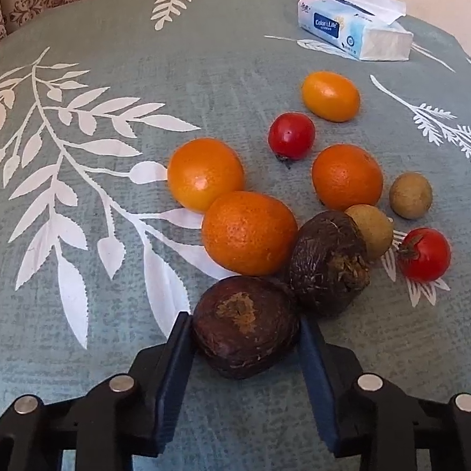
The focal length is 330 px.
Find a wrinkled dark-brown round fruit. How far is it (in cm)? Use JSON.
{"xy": [245, 326], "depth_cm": 10.9}
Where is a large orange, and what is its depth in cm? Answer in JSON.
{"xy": [249, 234], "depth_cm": 12.4}
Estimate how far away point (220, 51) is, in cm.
29.2
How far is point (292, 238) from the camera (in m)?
0.129
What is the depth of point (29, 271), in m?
0.135
